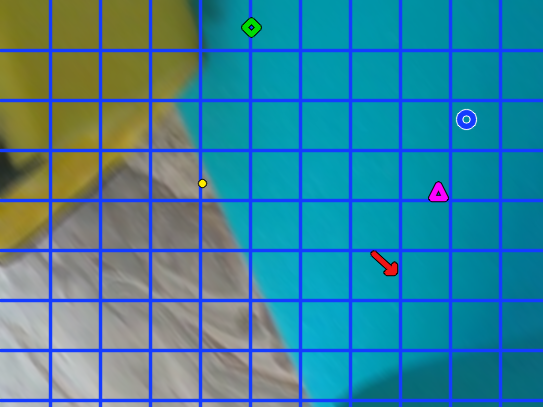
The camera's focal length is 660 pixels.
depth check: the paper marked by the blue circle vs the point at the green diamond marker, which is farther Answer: The point at the green diamond marker.
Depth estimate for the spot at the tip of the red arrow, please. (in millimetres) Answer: 107 millimeters.
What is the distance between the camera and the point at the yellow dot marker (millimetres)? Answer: 140 millimeters.
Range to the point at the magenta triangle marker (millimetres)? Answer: 95 millimeters.
